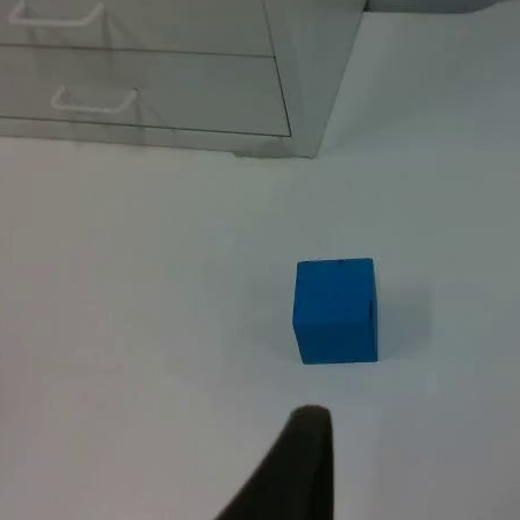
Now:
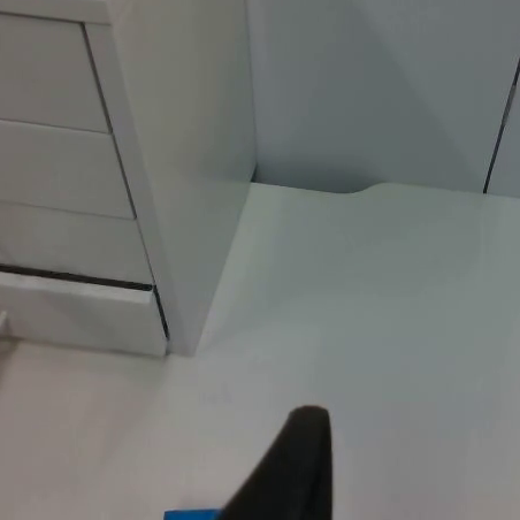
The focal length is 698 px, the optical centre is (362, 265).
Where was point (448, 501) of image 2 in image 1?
out of view
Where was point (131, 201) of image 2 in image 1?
out of view
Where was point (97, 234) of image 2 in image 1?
out of view
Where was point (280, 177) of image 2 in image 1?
[392, 12]
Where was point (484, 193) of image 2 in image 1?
out of view
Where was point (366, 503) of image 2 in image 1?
[511, 275]
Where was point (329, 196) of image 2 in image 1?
[446, 18]
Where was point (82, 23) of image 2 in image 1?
out of view
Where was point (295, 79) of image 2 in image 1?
out of view
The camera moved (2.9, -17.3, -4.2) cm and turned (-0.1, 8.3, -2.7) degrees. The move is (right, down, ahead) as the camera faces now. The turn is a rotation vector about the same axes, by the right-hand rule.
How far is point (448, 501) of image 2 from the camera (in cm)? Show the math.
Match in image 1: out of view, so can't triangulate
Estimated depth ≈ 54.2 cm
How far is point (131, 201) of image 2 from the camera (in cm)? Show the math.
Match in image 1: out of view, so can't triangulate
Estimated depth ≈ 47.3 cm
